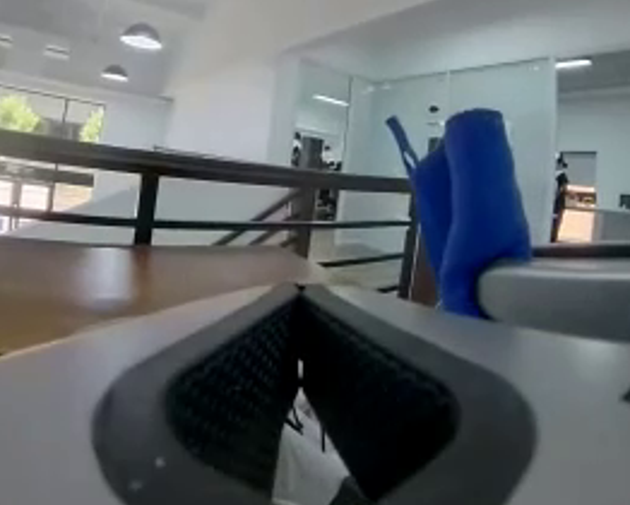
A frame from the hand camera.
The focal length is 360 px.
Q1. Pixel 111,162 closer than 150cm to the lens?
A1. yes

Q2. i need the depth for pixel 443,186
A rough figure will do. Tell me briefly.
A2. The estimated depth of pixel 443,186 from the camera is 16cm.

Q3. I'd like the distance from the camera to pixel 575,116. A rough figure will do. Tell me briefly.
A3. Along the camera's viewing axis, pixel 575,116 is 549cm out.

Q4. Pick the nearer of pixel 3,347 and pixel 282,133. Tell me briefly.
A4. Looking at pixel 3,347 and pixel 282,133, the camera sits closer to pixel 3,347.

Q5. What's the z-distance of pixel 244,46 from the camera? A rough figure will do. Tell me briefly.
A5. The distance between the lens and pixel 244,46 is 376cm.

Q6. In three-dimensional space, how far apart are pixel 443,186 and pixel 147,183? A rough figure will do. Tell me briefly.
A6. Pixel 443,186 and pixel 147,183 sit about 110cm from each other.

